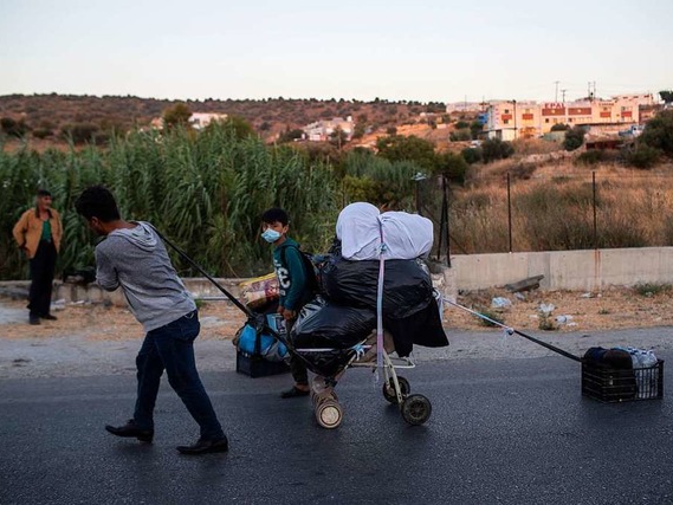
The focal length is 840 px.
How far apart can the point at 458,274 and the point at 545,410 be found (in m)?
7.62

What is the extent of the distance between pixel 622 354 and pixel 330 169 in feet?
33.5

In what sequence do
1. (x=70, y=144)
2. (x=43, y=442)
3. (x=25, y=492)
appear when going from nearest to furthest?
(x=25, y=492)
(x=43, y=442)
(x=70, y=144)

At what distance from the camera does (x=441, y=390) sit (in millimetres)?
7439

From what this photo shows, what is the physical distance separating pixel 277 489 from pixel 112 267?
177cm

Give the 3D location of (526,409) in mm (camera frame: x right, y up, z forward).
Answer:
(1542, -1274, 6778)

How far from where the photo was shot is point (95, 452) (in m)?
5.82

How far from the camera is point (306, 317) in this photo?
6.41 m

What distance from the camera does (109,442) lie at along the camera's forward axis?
6.03 m

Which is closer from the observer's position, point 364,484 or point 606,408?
point 364,484

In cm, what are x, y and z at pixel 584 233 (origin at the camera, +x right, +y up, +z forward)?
(467, 36, 1572)

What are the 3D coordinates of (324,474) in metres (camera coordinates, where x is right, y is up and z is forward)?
(-0.08, -1.41, 5.33)

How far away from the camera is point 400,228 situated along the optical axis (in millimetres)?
6347

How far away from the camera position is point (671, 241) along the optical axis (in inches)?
620

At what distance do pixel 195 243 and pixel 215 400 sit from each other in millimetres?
7042

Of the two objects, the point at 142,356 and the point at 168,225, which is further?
the point at 168,225

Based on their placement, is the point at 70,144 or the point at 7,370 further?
the point at 70,144

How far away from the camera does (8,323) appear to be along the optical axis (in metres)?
11.1

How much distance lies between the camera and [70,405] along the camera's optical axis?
279 inches

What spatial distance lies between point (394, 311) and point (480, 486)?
5.20ft

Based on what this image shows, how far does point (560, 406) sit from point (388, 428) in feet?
5.05

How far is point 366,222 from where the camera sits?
632 centimetres

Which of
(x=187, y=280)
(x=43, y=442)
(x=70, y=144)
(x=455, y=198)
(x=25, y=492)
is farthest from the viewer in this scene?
(x=455, y=198)
